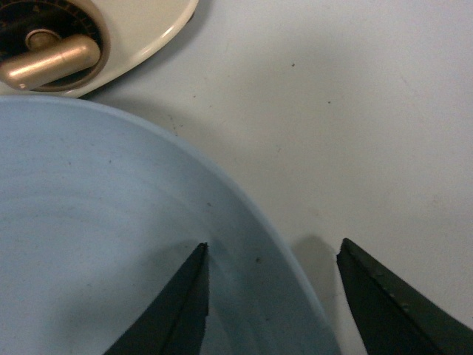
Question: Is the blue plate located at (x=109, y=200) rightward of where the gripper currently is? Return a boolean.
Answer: False

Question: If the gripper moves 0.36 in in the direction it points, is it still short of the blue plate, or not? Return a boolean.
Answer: True

